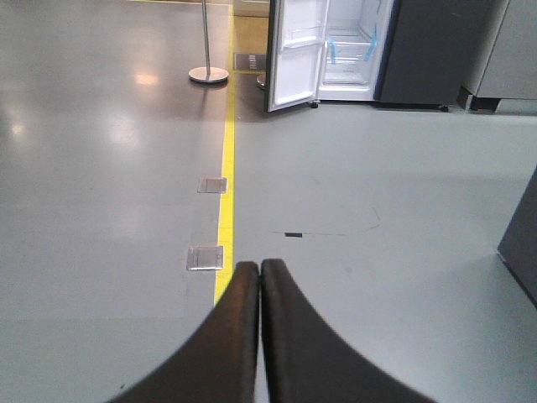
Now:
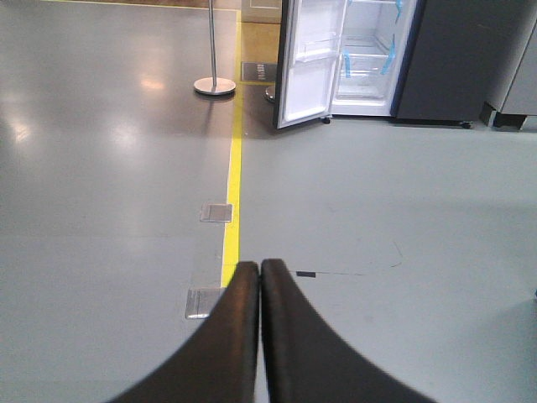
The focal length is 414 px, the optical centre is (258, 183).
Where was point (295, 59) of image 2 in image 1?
[283, 46]
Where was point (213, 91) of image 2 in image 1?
[207, 79]
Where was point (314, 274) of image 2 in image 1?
[300, 235]
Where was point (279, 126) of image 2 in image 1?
[270, 109]
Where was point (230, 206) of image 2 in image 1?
[225, 179]
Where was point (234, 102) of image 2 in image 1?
[227, 89]
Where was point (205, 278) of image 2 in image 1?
[203, 238]
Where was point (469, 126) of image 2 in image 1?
[447, 109]
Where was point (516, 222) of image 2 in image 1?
[485, 191]
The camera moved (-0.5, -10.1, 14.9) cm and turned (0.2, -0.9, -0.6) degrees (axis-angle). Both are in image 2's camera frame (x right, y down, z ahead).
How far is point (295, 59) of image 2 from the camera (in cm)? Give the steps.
Same point in image 1: (283, 46)
Lens distortion: small
Corrected for the turn = (283, 46) rotated by (-0.2, 0.9, 0.6) degrees = (291, 48)
Shift in y = 48 - 59 = -11 px
Pixels from centre = 48 - 183 = -135 px
Depth = (focal length × move down - pixels from centre × move ahead) / shift = (414 × (-10.1) - (-135) × 14.9) / (-11) = (-4181.4 - (-2011.5)) / (-11) = -2169.9 / (-11) = 197.3 cm
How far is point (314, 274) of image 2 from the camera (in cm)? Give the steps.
Same point in image 1: (300, 235)
Lens distortion: small
Corrected for the turn = (300, 235) rotated by (-0.2, 0.9, 0.6) degrees = (306, 237)
Shift in y = 237 - 274 = -37 px
Pixels from centre = 237 - 183 = 54 px
Depth = (focal length × move down - pixels from centre × move ahead) / shift = (414 × (-10.1) - 54 × 14.9) / (-37) = (-4181.4 - 804.6) / (-37) = -4986 / (-37) = 134.8 cm
